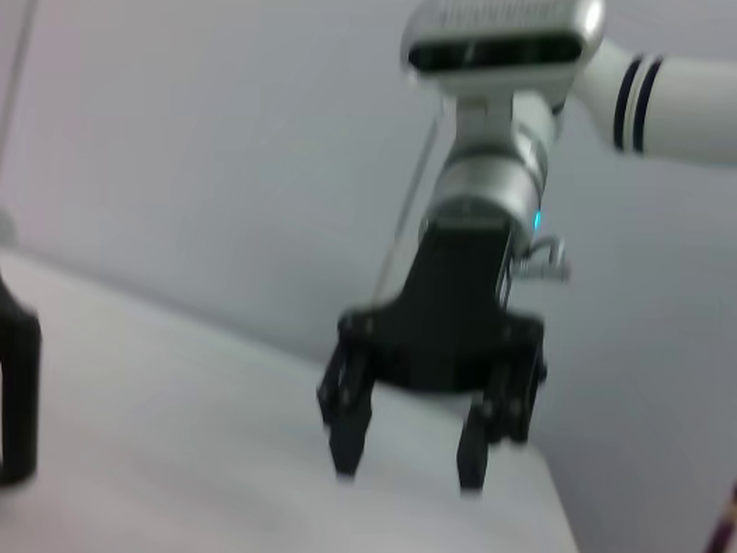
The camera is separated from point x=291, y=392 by 73 centimetres.
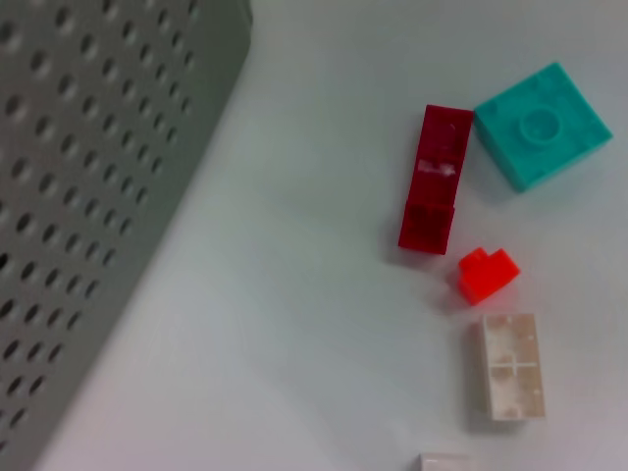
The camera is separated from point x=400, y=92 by 22 centimetres.
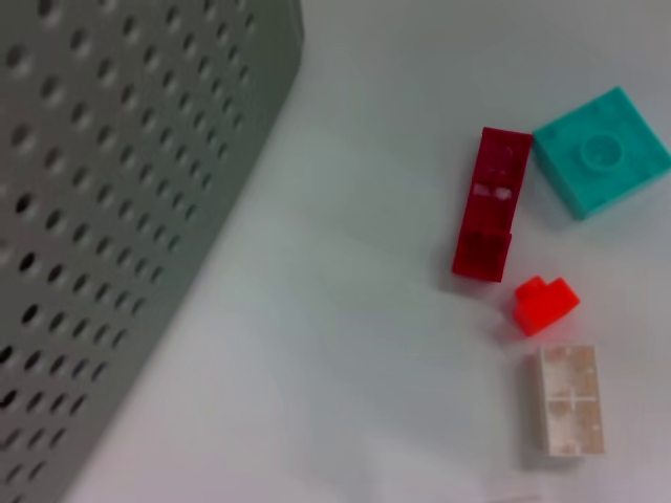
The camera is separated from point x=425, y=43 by 23 centimetres.
